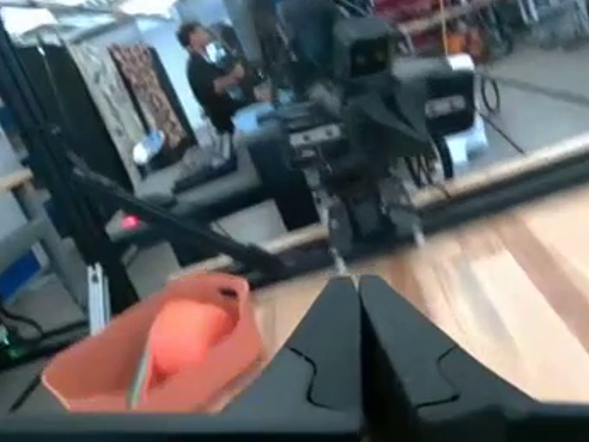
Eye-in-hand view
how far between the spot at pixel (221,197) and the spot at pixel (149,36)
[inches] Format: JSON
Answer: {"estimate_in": 159.4}
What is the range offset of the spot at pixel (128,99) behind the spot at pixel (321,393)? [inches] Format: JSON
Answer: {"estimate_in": 189.0}
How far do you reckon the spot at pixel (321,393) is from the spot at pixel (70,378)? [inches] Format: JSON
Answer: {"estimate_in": 22.4}
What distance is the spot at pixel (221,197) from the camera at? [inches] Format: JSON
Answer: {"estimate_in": 45.0}
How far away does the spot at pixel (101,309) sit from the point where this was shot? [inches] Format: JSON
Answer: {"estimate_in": 28.6}
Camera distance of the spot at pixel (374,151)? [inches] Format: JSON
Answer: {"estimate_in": 19.2}
